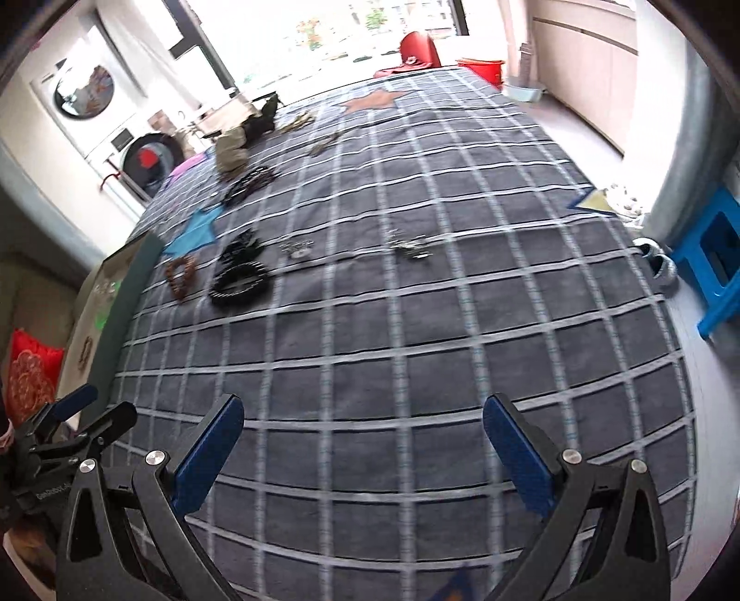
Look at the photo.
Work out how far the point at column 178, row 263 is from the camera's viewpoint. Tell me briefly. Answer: Its depth is about 26.3 cm.
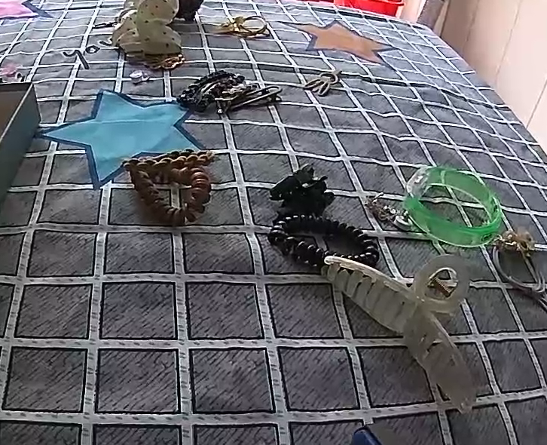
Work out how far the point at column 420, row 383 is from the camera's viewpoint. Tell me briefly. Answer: Its depth is about 22.3 cm.
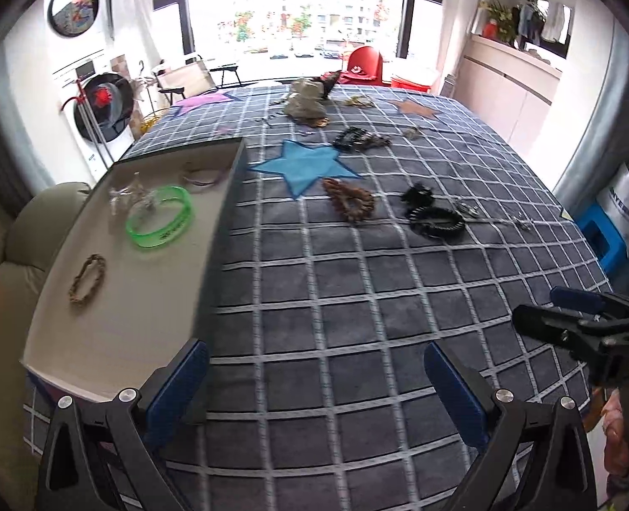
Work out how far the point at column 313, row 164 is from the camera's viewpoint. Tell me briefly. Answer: Its depth is about 29.9 cm.
